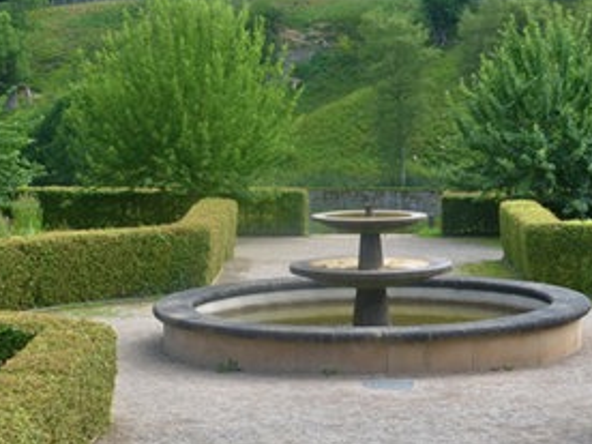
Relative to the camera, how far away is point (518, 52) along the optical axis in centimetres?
2713

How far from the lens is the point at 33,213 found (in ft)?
82.8

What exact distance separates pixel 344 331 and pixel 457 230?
19.2 metres

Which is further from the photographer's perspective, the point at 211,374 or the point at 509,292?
the point at 509,292

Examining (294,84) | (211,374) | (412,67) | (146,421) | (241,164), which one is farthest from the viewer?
(294,84)

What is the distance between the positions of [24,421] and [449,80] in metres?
54.8

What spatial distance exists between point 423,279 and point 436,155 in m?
19.3

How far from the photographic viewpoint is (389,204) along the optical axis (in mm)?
45267

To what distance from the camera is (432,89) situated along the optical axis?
179ft

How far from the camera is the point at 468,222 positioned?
3159 centimetres

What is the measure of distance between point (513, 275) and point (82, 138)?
42.4 ft

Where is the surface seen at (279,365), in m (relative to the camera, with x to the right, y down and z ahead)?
(-0.18, 1.62, 13.12)

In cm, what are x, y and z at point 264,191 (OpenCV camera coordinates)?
(-81, -80, 3103)

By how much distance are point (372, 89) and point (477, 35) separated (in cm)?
759

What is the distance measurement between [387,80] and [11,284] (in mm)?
35192

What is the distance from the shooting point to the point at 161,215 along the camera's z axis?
29.9 meters

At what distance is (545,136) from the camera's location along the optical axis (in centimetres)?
2629

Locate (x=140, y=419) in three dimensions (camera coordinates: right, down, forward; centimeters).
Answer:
(-146, 186, 1109)

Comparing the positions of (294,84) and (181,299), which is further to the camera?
(294,84)

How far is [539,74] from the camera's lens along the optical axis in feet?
86.5

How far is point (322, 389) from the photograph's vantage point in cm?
1220

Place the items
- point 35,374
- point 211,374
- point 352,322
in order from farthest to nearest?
point 352,322 > point 211,374 > point 35,374

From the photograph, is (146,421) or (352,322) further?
(352,322)
